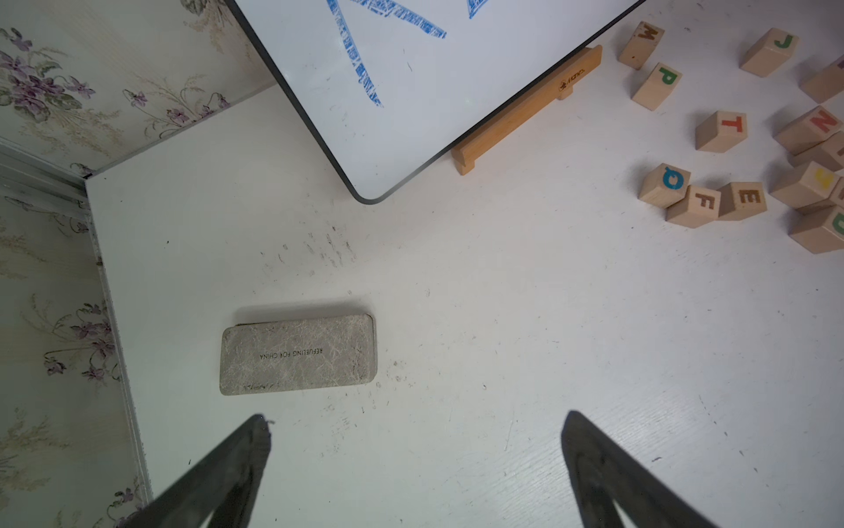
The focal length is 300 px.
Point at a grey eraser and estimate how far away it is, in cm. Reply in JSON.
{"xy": [297, 353], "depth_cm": 30.5}
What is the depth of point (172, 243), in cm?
38.2
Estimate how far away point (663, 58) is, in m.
0.375
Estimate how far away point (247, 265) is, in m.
0.367
